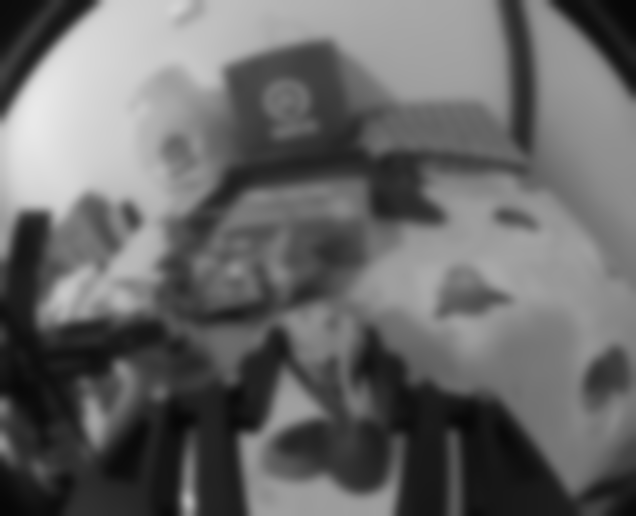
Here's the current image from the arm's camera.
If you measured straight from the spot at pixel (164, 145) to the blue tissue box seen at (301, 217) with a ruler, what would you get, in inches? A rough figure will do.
18
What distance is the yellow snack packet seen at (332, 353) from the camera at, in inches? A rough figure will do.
4
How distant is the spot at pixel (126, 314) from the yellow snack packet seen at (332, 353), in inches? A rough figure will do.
7
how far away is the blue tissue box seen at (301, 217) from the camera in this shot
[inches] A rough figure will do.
9
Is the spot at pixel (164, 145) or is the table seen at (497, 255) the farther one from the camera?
spot at pixel (164, 145)
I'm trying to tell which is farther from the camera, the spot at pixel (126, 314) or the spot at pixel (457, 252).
spot at pixel (457, 252)
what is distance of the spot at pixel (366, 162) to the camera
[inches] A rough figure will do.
17
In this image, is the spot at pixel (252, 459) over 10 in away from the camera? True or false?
false
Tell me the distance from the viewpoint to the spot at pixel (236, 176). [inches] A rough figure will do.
18
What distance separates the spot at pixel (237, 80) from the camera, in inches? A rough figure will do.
14
